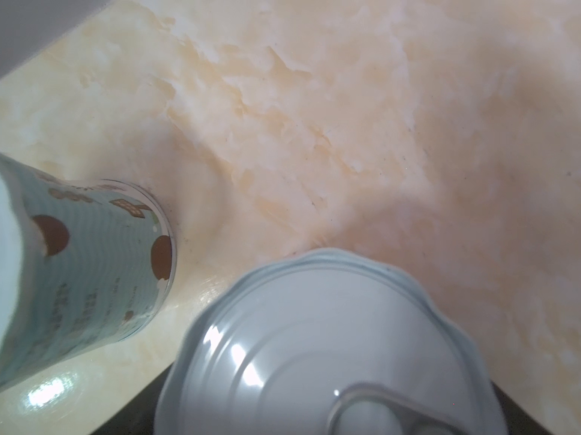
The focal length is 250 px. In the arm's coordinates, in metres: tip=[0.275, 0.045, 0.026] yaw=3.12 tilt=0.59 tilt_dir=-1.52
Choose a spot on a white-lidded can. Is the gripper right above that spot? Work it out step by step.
White-lidded can: at (324, 350)
Spot straight below the gripper: (316, 359)
Offset right in the image: about 0.004 m
Offset up in the image: about 0.018 m
Image right, in the arm's axes = (cos(yaw), sin(yaw)) = (cos(3.12), sin(3.12)) = (-1.000, 0.022)
Image up, in the arm's axes = (-sin(yaw), cos(yaw)) = (-0.022, -1.000)
Move = offset right * image right + offset up * image up = 0.004 * (-1.000, 0.022) + 0.018 * (-0.022, -1.000) = (-0.004, -0.018) m
Target = tip + move = (0.275, 0.045) + (-0.004, -0.018) = (0.271, 0.027) m
Distance to move = sqrt((-0.004)^2 + (-0.018)^2) = 0.018 m
Lined up (within 0.02 m)? 0.018 < 0.02, so yes
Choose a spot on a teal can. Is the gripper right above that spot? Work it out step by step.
Teal can: at (82, 272)
Spot straight below the gripper: (316, 359)
Offset right in the image: about -0.070 m
Offset up in the image: about 0.033 m
Image right, in the arm's axes = (cos(yaw), sin(yaw)) = (cos(3.12), sin(3.12)) = (-1.000, 0.022)
Image up, in the arm's axes = (-sin(yaw), cos(yaw)) = (-0.022, -1.000)
Move = offset right * image right + offset up * image up = -0.070 * (-1.000, 0.022) + 0.033 * (-0.022, -1.000) = (0.069, -0.035) m
Target = tip + move = (0.275, 0.045) + (0.069, -0.035) = (0.344, 0.010) m
Distance to move = sqrt(0.069^2 + (-0.035)^2) = 0.077 m
Lined up (within 0.02 m)? 0.077 >= 0.02, so no
